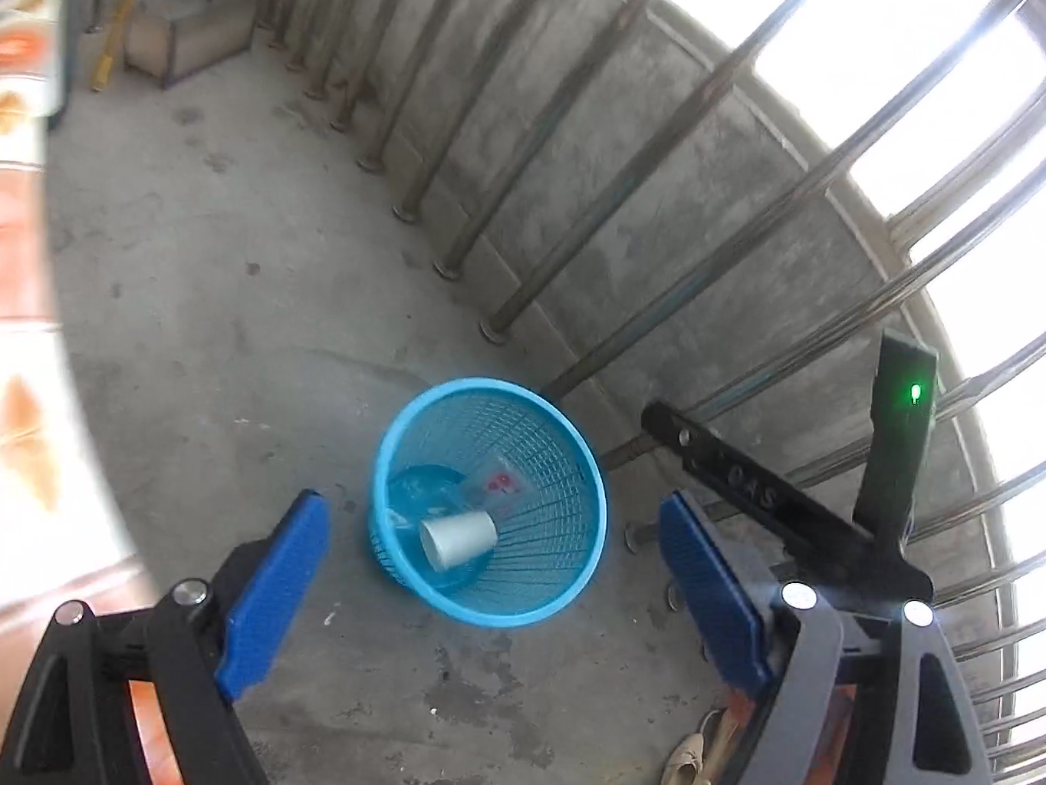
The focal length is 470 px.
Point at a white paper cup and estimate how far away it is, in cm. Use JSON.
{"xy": [457, 539], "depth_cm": 53.9}
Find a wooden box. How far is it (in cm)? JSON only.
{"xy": [188, 36], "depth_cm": 65.8}
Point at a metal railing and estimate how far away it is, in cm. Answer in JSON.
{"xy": [600, 216], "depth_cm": 56.8}
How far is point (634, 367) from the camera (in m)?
0.760
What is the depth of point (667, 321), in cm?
68.8
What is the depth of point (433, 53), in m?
0.718
